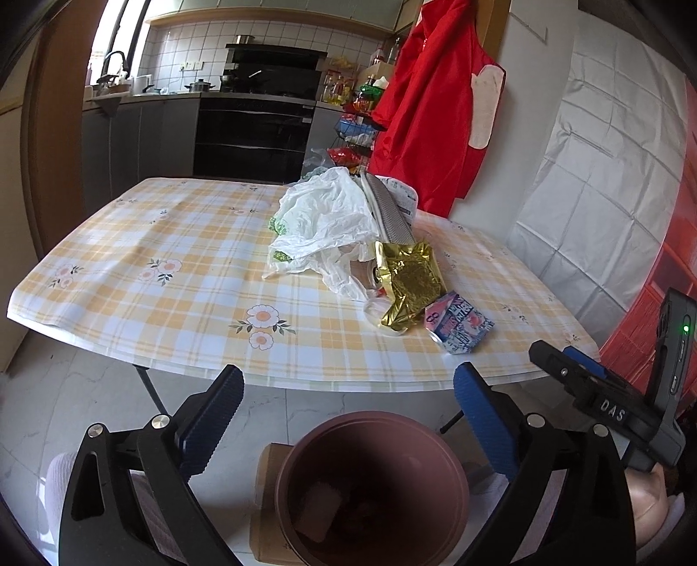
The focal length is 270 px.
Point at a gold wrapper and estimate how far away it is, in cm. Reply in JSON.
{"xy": [410, 276], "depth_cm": 35.3}
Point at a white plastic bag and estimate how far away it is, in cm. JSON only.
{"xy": [325, 227], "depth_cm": 34.4}
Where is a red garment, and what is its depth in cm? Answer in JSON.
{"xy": [424, 109], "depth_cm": 59.7}
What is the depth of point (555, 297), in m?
0.596
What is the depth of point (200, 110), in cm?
147.4
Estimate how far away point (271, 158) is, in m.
1.859
